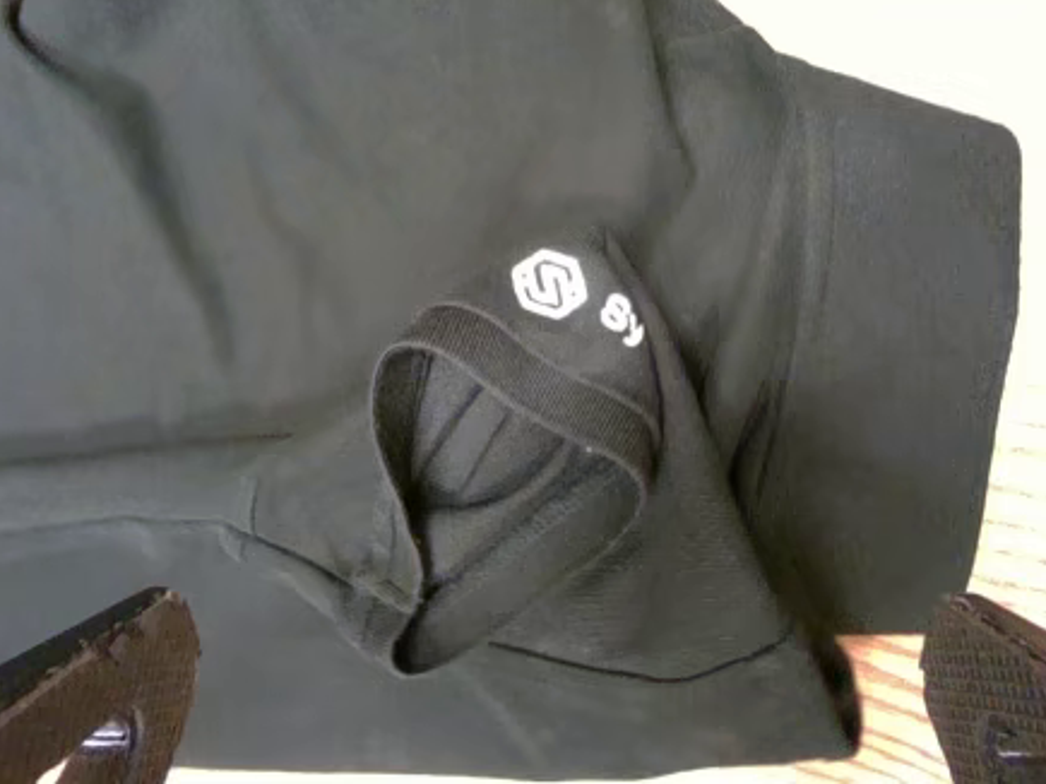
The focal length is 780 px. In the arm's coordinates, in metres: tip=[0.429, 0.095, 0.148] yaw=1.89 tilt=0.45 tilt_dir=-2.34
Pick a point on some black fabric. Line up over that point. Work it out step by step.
Black fabric: at (561, 292)
Going straight down, the gripper lands at: (659, 454)
Gap right in the image: about -0.031 m
Gap up in the image: about 0.047 m
Image right, in the arm's axes = (cos(yaw), sin(yaw)) = (cos(1.89), sin(1.89)) = (-0.314, 0.949)
Image up, in the arm's axes = (-sin(yaw), cos(yaw)) = (-0.949, -0.314)
Move = gap right * image right + gap up * image up = -0.031 * (-0.314, 0.949) + 0.047 * (-0.949, -0.314) = (-0.035, -0.044) m
New position = tip + move = (0.429, 0.095) + (-0.035, -0.044) = (0.394, 0.051) m
Length of the move = sqrt((-0.035)^2 + (-0.044)^2) = 0.056 m
Lined up already (within 0.02 m)? 0.056 >= 0.02, so no
